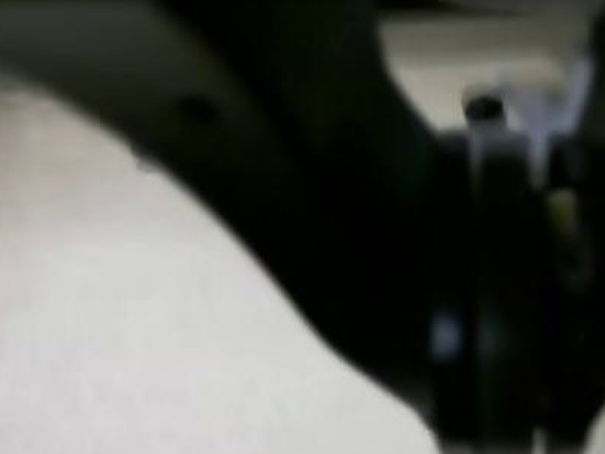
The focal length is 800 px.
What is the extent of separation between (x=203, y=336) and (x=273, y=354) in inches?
3.38

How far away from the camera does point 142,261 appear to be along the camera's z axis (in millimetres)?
1100

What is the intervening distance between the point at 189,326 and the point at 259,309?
0.080 m

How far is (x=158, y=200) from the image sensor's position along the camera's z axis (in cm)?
122.9

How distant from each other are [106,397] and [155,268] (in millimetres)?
231

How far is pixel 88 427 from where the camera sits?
2.805ft

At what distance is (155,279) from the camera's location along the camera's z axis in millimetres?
1067

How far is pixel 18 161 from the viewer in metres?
1.332

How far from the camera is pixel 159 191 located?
1.246 metres

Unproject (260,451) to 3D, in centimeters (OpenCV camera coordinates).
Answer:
(-4.5, 22.2, 81.1)

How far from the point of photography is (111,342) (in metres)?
0.969

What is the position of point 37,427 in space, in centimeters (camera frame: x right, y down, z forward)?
(-25.5, 19.9, 85.9)

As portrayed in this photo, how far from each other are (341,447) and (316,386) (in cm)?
9.4

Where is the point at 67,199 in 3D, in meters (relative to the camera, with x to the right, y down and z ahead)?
(-0.313, -0.032, 1.235)

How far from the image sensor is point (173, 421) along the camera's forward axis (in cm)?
85.5

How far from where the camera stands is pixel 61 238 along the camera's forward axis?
1.153 metres
